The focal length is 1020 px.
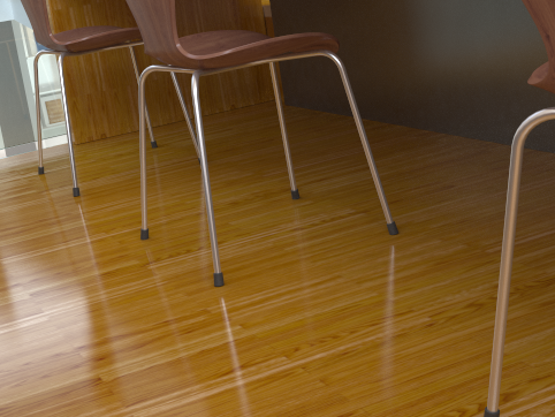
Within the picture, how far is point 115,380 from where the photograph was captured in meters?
1.46

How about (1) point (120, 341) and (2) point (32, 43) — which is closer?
(1) point (120, 341)

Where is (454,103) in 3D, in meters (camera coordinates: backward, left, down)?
(-2.65, -0.46, -0.27)

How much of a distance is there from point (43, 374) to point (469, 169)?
1164 mm

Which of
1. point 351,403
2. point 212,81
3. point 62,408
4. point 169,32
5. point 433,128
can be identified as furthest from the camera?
point 212,81

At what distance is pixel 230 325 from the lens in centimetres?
160

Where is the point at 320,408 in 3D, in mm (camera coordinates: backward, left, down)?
(-1283, -53, 247)

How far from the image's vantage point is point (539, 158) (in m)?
2.32

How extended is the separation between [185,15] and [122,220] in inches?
53.6

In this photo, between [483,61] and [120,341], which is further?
[483,61]

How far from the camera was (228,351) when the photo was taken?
1.50m

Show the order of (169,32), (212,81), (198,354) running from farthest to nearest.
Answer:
(212,81)
(169,32)
(198,354)

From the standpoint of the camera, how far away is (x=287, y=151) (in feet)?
7.34

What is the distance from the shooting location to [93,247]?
84.6 inches

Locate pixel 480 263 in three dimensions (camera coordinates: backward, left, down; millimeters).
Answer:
(-1708, -335, 89)

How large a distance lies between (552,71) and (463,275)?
0.72 m

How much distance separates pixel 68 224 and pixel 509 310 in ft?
3.96

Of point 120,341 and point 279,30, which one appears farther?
point 279,30

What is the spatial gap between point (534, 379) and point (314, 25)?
2.11 meters

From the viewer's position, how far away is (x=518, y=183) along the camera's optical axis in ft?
3.51

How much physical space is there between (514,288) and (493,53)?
39.9 inches

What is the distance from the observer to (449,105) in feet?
8.75

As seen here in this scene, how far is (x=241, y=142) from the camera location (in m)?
3.03
